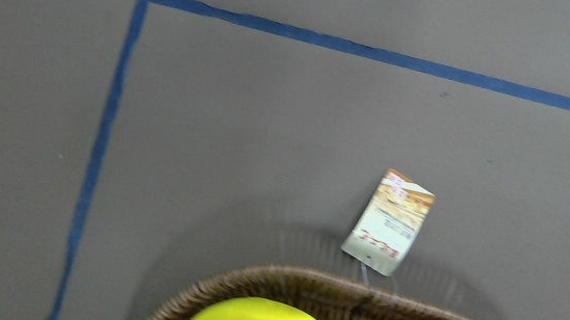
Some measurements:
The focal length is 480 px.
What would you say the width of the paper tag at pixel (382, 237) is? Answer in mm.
roughly 42 mm
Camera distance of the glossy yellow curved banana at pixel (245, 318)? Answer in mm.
roughly 312 mm
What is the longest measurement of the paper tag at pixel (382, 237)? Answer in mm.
roughly 71 mm
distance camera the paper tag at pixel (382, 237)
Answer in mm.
roughly 359 mm
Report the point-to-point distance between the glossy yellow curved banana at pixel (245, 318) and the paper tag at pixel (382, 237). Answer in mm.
roughly 112 mm
